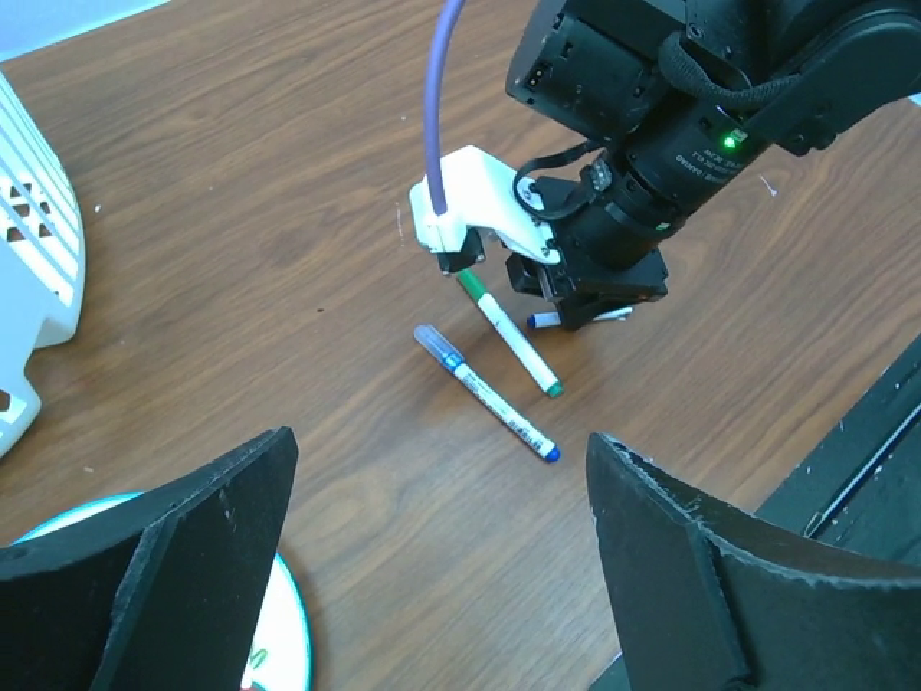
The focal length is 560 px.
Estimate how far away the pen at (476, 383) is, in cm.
39.4
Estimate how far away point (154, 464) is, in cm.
36.2
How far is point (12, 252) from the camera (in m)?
0.31
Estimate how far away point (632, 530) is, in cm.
10.6
